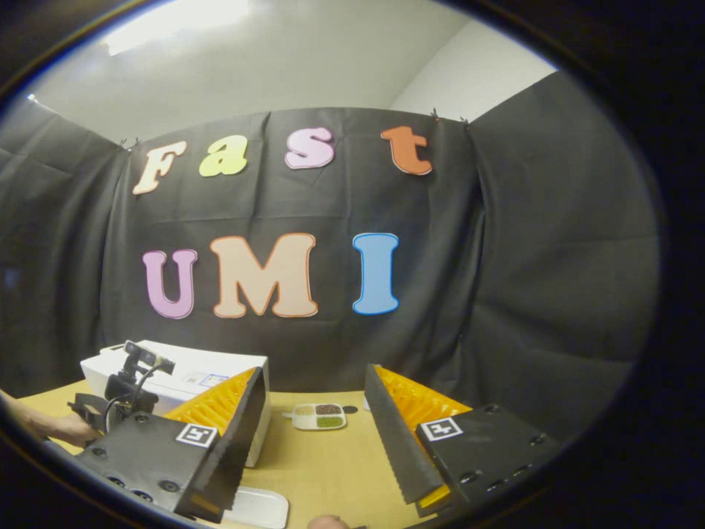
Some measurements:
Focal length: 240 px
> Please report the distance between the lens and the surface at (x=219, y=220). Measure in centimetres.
74.4
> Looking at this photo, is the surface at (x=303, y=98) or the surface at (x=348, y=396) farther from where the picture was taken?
surface at (x=303, y=98)
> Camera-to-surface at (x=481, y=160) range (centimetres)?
77.4
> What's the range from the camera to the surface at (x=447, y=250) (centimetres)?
78.2
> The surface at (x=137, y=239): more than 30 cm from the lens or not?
yes
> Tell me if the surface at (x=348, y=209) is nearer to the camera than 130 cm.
yes
